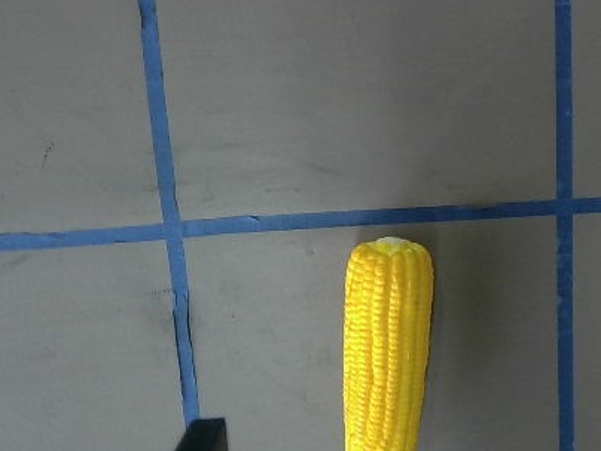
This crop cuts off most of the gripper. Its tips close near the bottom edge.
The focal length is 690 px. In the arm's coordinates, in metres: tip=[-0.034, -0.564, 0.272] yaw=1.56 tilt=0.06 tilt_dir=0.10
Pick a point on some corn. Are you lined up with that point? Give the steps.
Corn: pixel (390, 279)
Spot straight below the gripper: (396, 207)
Gap right in the picture ≈ -0.005 m
Gap up in the picture ≈ -0.033 m
Picture right, in the arm's axes = (cos(yaw), sin(yaw)) = (cos(1.56), sin(1.56)) = (0.011, 1.000)
Picture up, in the arm's axes = (-sin(yaw), cos(yaw)) = (-1.000, 0.011)
Move = gap right · picture right + gap up · picture up = -0.005 · (0.011, 1.000) + (-0.033) · (-1.000, 0.011) = (0.033, -0.005) m
New position = tip + move = (-0.034, -0.564) + (0.033, -0.005) = (-0.001, -0.569) m
Length of the move = √(0.033² + (-0.005)²) = 0.033 m
Lined up (within 0.02 m)? 0.033 ≥ 0.02, so no
